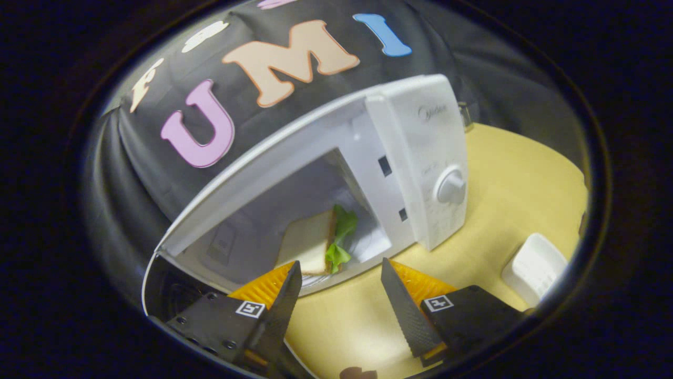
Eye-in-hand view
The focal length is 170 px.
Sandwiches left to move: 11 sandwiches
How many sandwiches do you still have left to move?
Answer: I still have 11 sandwiches left to move.
Which is closest to the camera between point <246, 144> and the microwave near <415, 158>?
Answer: The microwave near <415, 158>, it seems.
Please report the distance between the lens and point <437, 291>.
Answer: About 7.4 cm.
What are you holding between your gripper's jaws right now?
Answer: I'm not holding anything; the jaws are open with nothing gripped between them.
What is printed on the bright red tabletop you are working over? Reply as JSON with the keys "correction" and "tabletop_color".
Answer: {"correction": "The tabletop is not red, and no printing is visible on it.", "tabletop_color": "yellow"}
Does the sandwich near <316, 242> fall at a range of less than 50 cm from the camera? Answer yes or no.
Answer: Yes
Please report the distance between the lens and point <439, 198>.
Answer: Maybe 15.5 cm.
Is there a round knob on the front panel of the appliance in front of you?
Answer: Yes, there is a round knob on its front panel.
